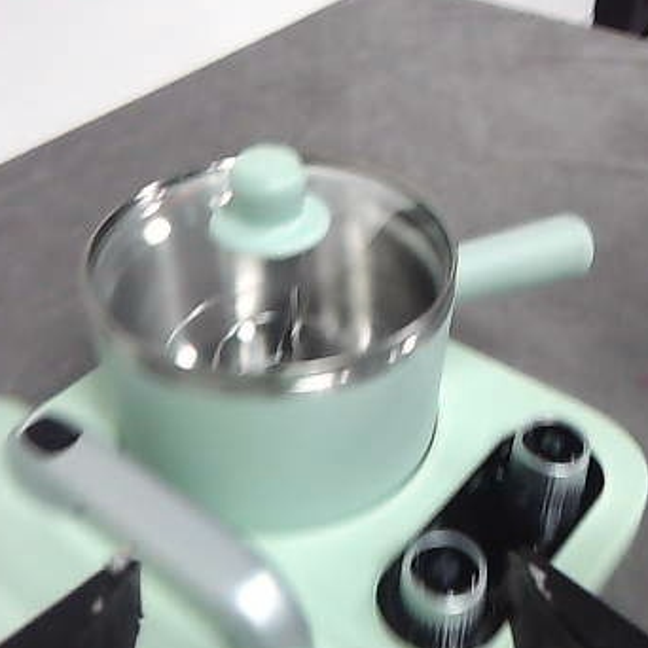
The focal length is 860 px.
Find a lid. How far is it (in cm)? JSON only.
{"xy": [359, 254], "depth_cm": 41.9}
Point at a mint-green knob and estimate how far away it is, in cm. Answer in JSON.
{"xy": [270, 216], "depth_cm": 33.8}
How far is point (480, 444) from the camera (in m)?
0.40
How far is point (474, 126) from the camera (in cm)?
74.8
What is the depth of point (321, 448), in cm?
33.6
